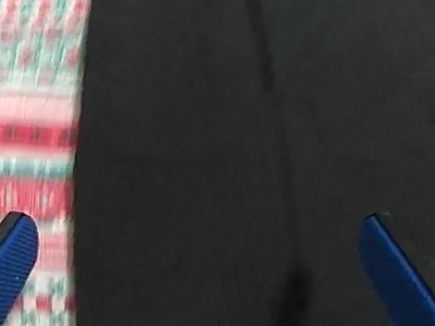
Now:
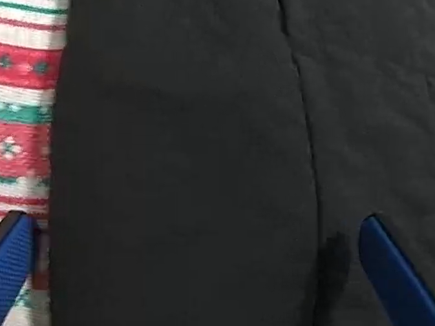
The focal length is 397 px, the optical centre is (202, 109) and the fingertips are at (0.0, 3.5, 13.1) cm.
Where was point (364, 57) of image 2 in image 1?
[353, 96]
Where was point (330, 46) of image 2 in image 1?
[316, 92]
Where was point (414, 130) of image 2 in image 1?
[407, 159]
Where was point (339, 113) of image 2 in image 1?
[327, 155]
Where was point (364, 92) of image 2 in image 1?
[351, 130]
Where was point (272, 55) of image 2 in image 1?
[255, 113]
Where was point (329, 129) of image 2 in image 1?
[311, 173]
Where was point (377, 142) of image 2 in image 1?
[368, 177]
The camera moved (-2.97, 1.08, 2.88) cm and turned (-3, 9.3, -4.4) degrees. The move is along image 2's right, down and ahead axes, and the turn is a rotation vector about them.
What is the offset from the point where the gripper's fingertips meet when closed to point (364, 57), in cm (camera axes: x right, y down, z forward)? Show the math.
In image 1: (353, 96)
Lens distortion: large, but it has little effect on this depth
With the camera's turn undone = (353, 96) rotated by (3, -9.3, 4.4) degrees = (285, 85)
Shift in x = 285 − 364 = -79 px
Pixels from centre = 285 − 202 = 83 px
Depth = (focal length × move right − pixels from centre × move ahead) ÷ shift = (397 × (-2.97) − 83 × 2.88) ÷ (-79) = (-1179.09 − 239.04) ÷ (-79) = -1418.13 ÷ (-79) = 18.0 cm
Right of the camera ≈ 7.9 cm
Down from the camera ≈ -2.5 cm
From the fingertips = (right, down, depth) − fingertips = (7.9, -2.5, 18.0) − (0.0, 3.5, 13.1) = (7.9, -6.0, 4.9) cm
If I closed now, would that point be between the fingertips? no
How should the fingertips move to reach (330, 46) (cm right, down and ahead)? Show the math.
In image 1: (316, 92)
Lens distortion: small
With the camera's turn undone = (316, 92) rotated by (3, -9.3, 4.4) degrees = (251, 78)
Shift in x = 251 − 330 = -79 px
Pixels from centre = 251 − 202 = 49 px
Depth = (focal length × move right − pixels from centre × move ahead) ÷ shift = (397 × (-2.97) − 49 × 2.88) ÷ (-79) = (-1179.09 − 141.12) ÷ (-79) = -1320.21 ÷ (-79) = 16.7 cm
Right of the camera ≈ 5.6 cm
Down from the camera ≈ -2.8 cm
From the fingertips = (right, down, depth) − fingertips = (5.6, -2.8, 16.7) − (0.0, 3.5, 13.1) = (5.6, -6.3, 3.6) cm
If I closed now, would that point be between the fingertips? no
